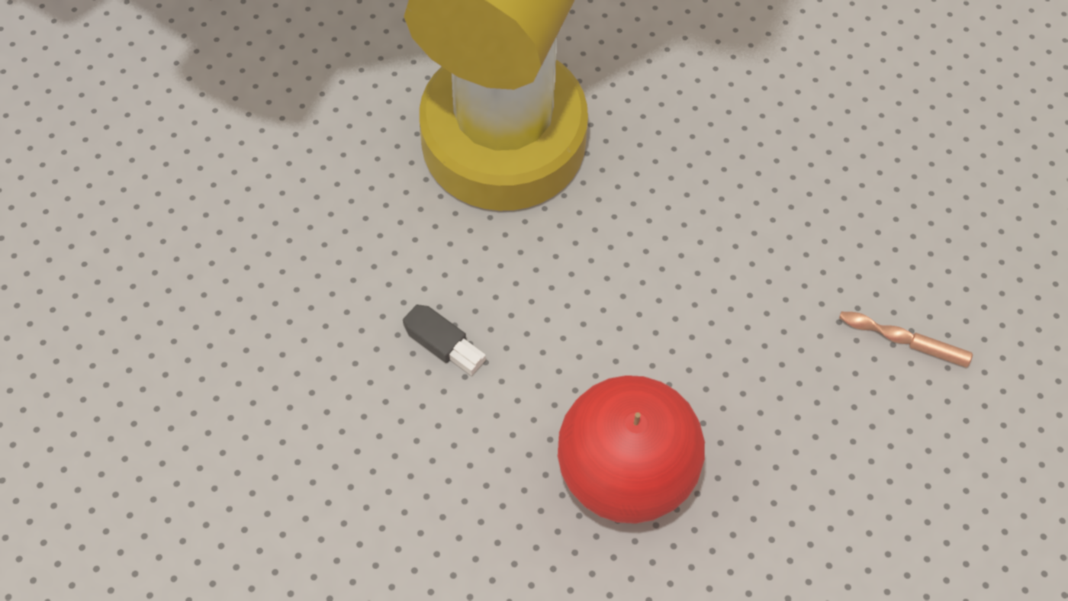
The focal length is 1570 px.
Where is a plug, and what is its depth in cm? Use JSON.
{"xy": [442, 338], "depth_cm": 81.9}
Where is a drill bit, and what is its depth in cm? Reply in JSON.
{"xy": [910, 339], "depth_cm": 82.9}
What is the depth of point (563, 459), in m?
0.76
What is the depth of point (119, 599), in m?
0.77
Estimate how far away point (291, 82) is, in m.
0.90
